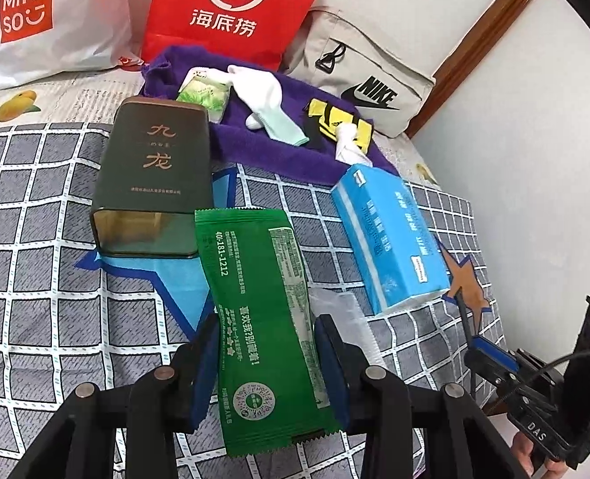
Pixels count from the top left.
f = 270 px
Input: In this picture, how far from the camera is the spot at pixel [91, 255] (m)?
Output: 0.159 m
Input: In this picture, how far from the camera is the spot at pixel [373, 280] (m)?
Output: 0.261 m
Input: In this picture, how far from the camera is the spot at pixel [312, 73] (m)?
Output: 0.403 m
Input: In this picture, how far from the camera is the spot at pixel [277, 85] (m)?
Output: 0.286 m
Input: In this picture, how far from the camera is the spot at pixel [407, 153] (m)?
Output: 0.573 m
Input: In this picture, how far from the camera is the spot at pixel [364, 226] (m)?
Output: 0.274 m
